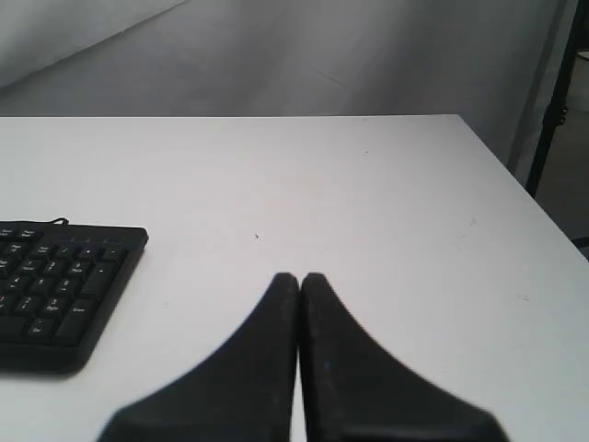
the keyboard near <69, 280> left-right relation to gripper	Left
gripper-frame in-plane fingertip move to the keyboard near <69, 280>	Left: 169 mm, down: 102 mm
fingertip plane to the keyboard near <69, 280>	205 mm
